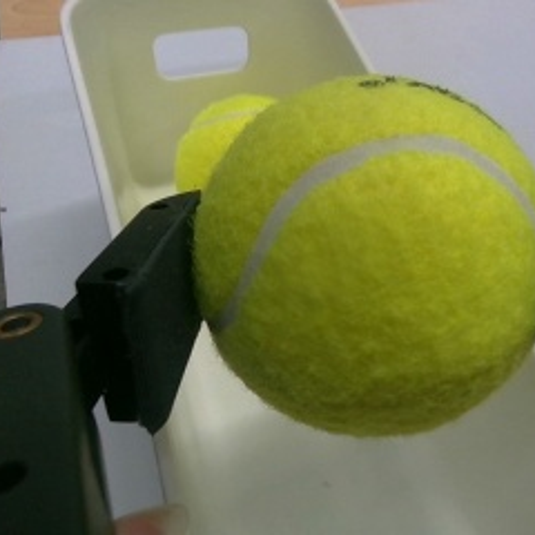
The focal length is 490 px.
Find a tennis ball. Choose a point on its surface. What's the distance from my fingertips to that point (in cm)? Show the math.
Where the fingertips would meet: pixel (357, 246), depth: about 10.8 cm
Tennis ball: pixel (377, 232), depth: about 5.9 cm
Ahead = object depth - fingertip depth = 5.9 - 10.8 = -4.9 cm
Right of the fingertips: about 0.0 cm
Down from the fingertips: about 0.0 cm
Total distance = sqrt(ahead^2 + right^2 + down^2) = sqrt((-4.9)^2 + 0.0^2 + 0.0^2) = 4.9 cm
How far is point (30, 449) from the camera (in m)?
0.052
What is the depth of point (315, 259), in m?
0.061
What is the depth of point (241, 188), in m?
0.067
